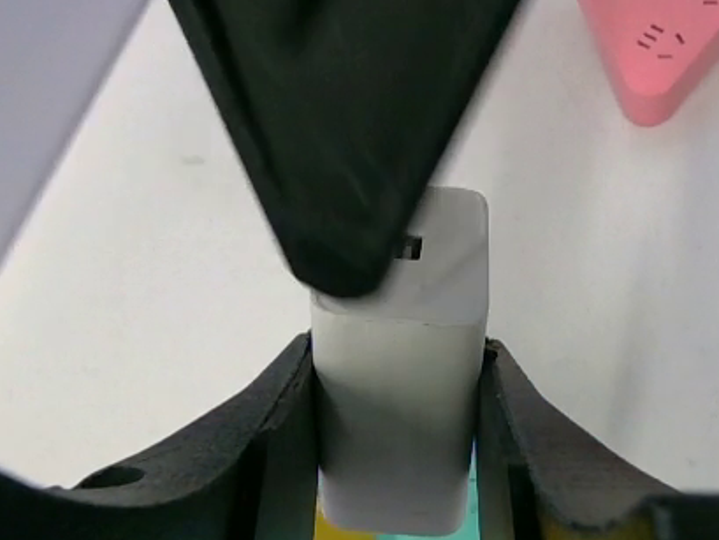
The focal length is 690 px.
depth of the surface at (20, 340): 55.4cm
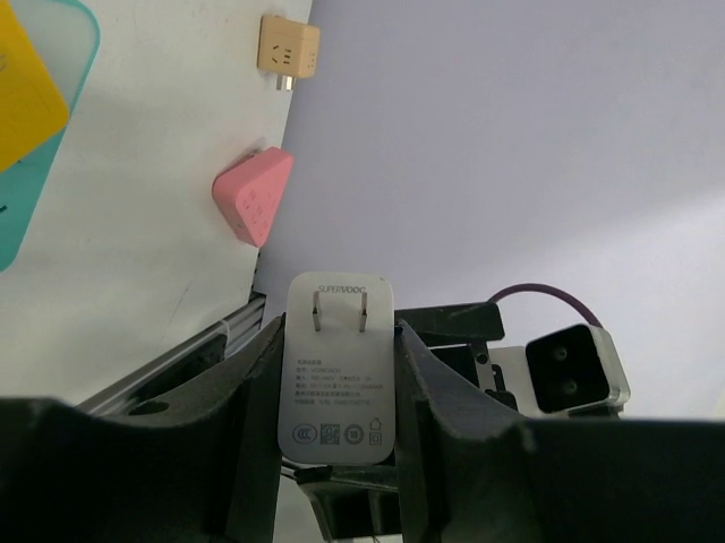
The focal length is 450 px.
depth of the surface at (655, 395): 75.4cm
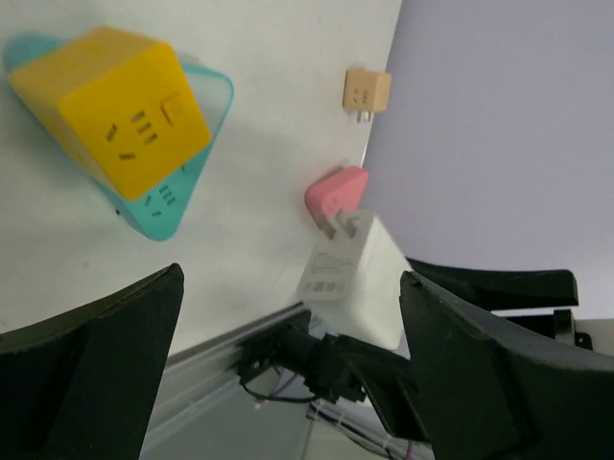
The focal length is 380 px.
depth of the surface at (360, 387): 50.9cm
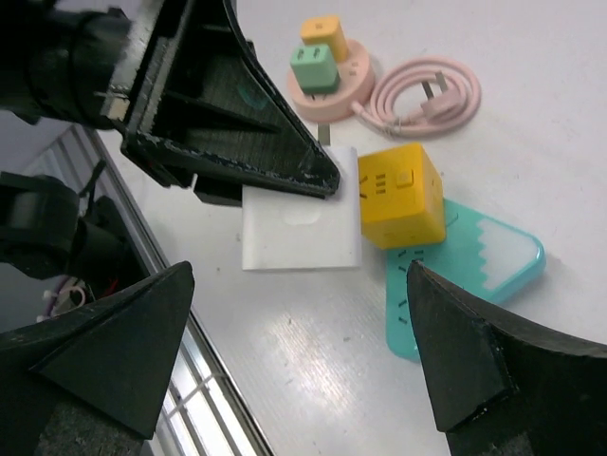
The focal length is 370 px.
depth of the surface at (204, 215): 44.3cm
